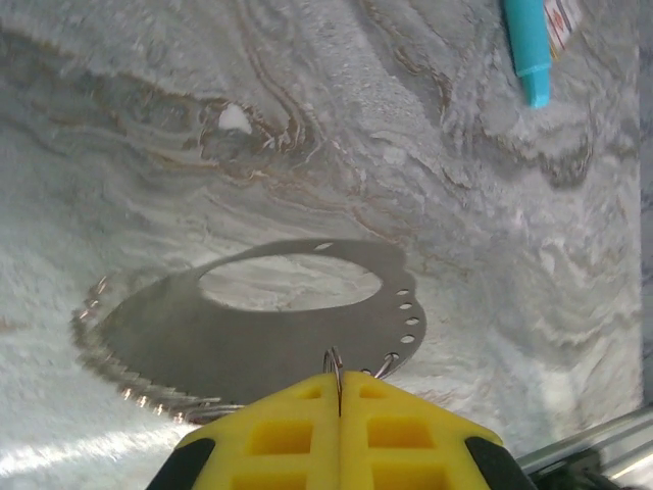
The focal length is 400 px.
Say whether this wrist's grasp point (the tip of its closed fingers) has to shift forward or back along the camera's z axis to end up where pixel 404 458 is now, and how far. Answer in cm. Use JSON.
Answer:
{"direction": "back", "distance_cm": 3.4}

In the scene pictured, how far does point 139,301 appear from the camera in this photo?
22.7cm

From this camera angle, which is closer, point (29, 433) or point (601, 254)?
point (29, 433)

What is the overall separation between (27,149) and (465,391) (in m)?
0.370

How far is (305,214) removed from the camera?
283 millimetres

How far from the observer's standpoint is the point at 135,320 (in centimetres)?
22.5

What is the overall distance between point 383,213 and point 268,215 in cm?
9.7

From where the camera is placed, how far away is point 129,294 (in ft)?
0.734

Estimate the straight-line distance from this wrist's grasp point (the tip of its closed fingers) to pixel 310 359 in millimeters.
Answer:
196

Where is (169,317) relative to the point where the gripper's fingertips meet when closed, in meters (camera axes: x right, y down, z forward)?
(-0.097, 0.008, 0.142)

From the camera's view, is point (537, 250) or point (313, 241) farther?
point (537, 250)

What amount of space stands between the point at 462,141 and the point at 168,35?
256mm

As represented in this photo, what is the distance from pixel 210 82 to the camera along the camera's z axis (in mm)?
249

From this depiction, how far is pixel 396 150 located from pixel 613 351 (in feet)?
1.378

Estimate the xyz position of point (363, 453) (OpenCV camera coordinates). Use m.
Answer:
(0.005, 0.032, 0.061)

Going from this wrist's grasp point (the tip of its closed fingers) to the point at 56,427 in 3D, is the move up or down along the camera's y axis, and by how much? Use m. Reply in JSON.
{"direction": "down", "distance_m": 0.059}

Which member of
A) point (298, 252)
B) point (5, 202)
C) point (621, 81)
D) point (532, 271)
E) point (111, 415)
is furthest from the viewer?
point (621, 81)

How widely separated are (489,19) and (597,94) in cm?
21.1

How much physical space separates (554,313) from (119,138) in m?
0.447

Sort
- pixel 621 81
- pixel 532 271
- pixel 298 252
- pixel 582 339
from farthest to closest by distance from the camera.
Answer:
pixel 621 81 → pixel 582 339 → pixel 532 271 → pixel 298 252

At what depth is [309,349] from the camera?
28.3 centimetres

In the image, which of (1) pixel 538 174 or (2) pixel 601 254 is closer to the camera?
(1) pixel 538 174

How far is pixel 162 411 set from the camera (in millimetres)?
232

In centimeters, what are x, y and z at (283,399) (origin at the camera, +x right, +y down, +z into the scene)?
(-0.9, 3.0, 7.7)

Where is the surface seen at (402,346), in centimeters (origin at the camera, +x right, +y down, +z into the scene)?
(5.8, 8.2, 32.7)

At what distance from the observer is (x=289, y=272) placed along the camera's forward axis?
0.275 m

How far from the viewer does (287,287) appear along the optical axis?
0.901ft
